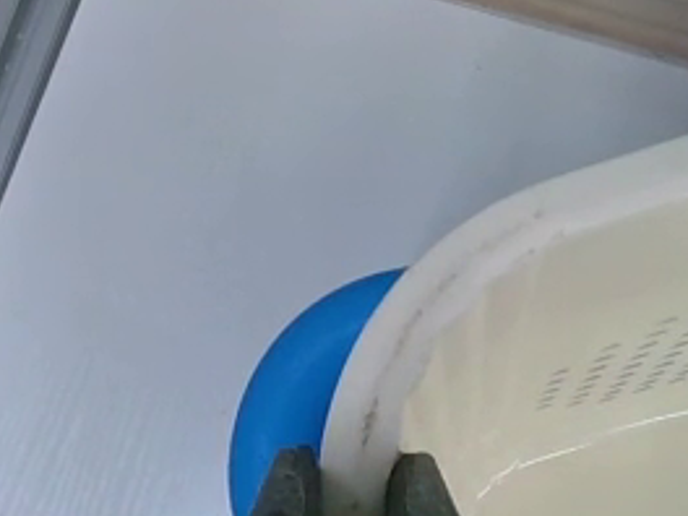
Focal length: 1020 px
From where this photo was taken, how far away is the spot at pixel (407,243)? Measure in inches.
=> The camera is 14 in from the spot at pixel (407,243).
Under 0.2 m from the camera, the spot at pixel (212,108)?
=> nope
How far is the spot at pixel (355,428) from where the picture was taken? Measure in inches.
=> The depth is 5 in.
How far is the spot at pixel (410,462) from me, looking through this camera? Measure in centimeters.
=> The camera is 13 cm from the spot at pixel (410,462).
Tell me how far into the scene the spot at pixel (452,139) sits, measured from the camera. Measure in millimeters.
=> Somewhere near 353 mm.
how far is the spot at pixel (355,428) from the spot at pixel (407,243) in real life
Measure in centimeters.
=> Around 22 cm.
